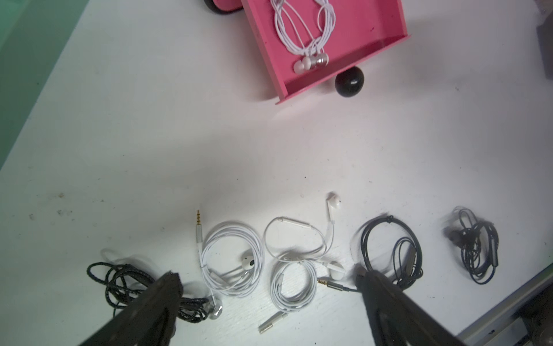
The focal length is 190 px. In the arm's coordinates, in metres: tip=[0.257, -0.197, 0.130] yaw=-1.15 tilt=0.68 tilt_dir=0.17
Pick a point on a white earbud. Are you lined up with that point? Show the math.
White earbud: at (333, 202)
Where the gripper would land, going straight down: (251, 241)
Offset right in the image ≈ 0.094 m
Offset up in the image ≈ 0.039 m
Image right, in the arm's axes = (cos(yaw), sin(yaw)) = (cos(-1.15), sin(-1.15)) = (0.408, -0.913)
Image up, in the arm's axes = (-sin(yaw), cos(yaw)) = (0.913, 0.408)
Move = offset right × image right + offset up × image up = 0.094 × (0.408, -0.913) + 0.039 × (0.913, 0.408) = (0.074, -0.070) m
Target = tip + move = (0.257, -0.197) + (0.074, -0.070) = (0.331, -0.267) m
Distance to move = √(0.074² + (-0.070)²) = 0.102 m
Lined up (within 0.02 m)? 0.102 ≥ 0.02, so no
